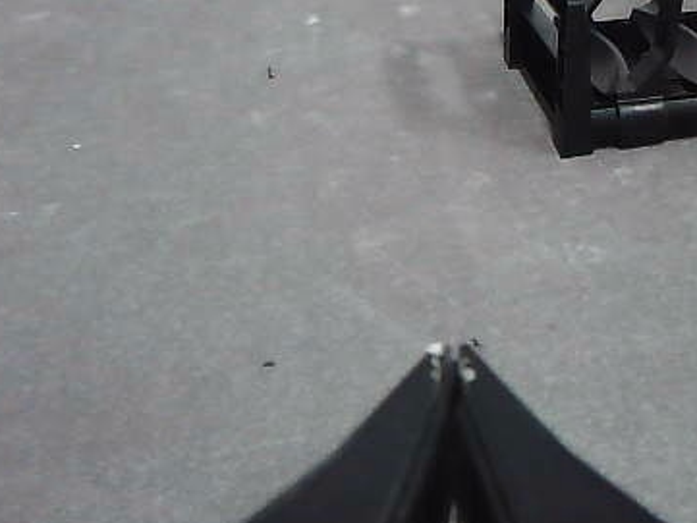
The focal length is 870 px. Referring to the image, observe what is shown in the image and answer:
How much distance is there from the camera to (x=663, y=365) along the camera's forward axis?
294 millimetres

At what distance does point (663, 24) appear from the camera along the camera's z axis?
1.272 ft

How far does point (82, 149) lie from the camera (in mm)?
451

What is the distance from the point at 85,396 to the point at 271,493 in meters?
0.08

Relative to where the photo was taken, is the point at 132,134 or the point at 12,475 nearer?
the point at 12,475

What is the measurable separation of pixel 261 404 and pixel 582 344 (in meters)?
0.11

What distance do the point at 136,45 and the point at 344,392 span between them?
13.19 inches

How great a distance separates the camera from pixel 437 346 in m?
0.31

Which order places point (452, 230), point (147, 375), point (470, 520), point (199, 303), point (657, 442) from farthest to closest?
1. point (452, 230)
2. point (199, 303)
3. point (147, 375)
4. point (657, 442)
5. point (470, 520)

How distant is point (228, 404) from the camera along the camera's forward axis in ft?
0.99

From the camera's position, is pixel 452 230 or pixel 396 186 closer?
pixel 452 230

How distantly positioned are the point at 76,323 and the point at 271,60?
235 millimetres

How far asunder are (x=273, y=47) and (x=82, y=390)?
0.29 m

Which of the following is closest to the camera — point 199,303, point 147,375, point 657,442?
point 657,442

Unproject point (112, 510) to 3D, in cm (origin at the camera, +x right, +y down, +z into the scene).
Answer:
(-6.8, 7.2, 27.3)

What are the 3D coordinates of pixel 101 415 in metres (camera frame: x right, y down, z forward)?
(-0.080, 0.050, 0.304)

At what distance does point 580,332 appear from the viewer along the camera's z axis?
0.31 m

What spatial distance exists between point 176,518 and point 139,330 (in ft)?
0.29

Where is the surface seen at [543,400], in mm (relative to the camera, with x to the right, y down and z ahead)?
(64, 46, 288)

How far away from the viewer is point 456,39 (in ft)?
1.73

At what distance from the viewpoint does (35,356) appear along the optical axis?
1.088 feet

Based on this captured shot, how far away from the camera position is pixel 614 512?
8.3 cm

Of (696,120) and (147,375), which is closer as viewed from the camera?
(147,375)
